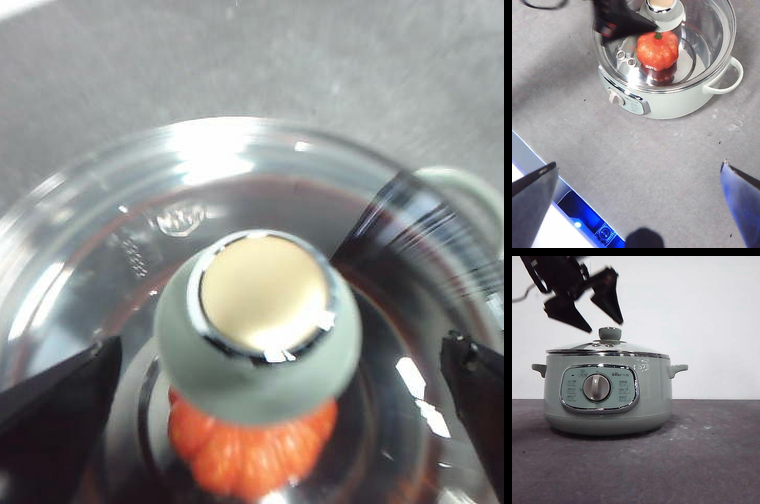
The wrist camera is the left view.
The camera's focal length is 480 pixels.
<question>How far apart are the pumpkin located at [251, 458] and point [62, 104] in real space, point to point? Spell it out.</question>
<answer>three hundred eighty-two millimetres</answer>
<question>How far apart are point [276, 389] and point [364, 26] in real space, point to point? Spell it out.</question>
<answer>four hundred ninety millimetres</answer>
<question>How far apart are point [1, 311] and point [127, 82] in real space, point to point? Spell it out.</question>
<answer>three hundred thirty-four millimetres</answer>
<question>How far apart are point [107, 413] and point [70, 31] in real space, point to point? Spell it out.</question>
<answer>four hundred ninety-nine millimetres</answer>
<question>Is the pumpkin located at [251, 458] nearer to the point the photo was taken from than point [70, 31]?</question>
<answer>yes</answer>
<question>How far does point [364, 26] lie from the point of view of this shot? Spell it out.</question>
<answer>five hundred twenty-six millimetres</answer>
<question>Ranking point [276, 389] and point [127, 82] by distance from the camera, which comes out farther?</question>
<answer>point [127, 82]</answer>
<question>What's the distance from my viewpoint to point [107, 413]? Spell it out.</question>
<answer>one hundred twenty-four millimetres</answer>
